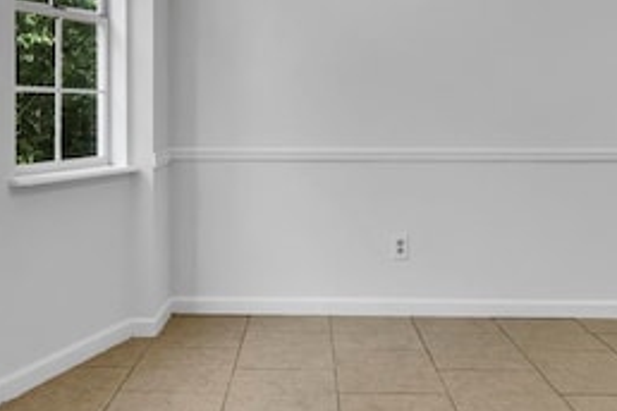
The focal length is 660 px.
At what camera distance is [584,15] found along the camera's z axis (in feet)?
10.7

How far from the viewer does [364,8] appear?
3.27m

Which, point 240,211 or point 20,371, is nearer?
point 20,371

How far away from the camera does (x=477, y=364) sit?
2.93 m

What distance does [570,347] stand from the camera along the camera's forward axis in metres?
3.14

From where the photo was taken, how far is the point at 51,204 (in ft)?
8.66

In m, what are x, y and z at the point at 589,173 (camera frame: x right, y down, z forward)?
(1.43, -0.18, 3.42)

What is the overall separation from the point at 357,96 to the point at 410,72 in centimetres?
29

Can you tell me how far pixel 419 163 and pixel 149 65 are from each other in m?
1.44

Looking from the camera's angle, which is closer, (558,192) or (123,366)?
(123,366)

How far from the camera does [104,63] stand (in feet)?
9.77

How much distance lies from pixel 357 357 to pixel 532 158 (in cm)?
135

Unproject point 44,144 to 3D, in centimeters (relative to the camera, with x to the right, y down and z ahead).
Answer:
(-109, -26, 273)

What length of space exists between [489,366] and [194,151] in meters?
1.72

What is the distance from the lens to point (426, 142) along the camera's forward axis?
3.40 meters

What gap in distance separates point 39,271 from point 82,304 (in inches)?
12.0

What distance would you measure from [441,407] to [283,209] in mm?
1325

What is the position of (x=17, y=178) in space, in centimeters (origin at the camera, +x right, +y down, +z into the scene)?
(-111, -12, 252)

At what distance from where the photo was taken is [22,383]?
2601mm

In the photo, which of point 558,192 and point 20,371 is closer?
point 20,371

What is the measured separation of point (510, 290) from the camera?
353cm
